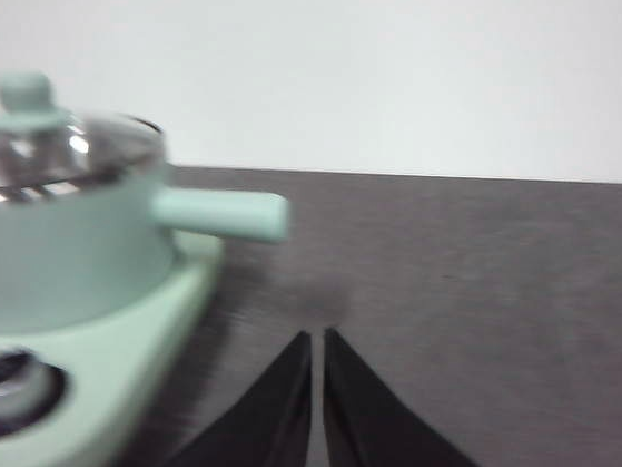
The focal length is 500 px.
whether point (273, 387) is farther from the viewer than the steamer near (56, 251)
No.
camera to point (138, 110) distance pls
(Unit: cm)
74.5
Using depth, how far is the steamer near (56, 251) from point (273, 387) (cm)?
23.1
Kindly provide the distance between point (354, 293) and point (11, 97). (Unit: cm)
28.9
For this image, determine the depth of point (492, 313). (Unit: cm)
41.3
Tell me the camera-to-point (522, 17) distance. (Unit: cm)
62.5
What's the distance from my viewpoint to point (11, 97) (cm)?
29.9
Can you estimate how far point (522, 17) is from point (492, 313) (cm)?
41.4
